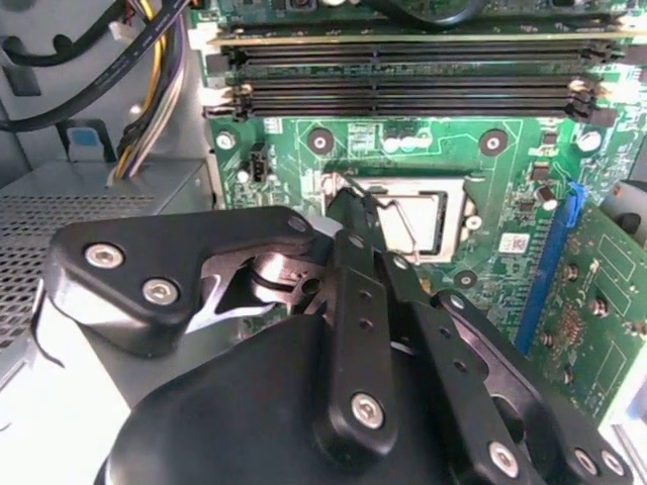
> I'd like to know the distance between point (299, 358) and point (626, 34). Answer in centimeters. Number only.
13.3
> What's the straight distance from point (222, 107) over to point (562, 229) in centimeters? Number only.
16.0
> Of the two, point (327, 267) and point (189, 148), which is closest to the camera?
point (327, 267)
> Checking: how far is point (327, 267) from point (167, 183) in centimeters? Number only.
10.4
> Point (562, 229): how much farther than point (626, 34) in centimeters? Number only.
6.3
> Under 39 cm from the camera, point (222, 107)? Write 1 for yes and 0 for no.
1
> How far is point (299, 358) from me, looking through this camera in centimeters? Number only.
7.7
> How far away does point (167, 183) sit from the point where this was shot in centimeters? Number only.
18.1
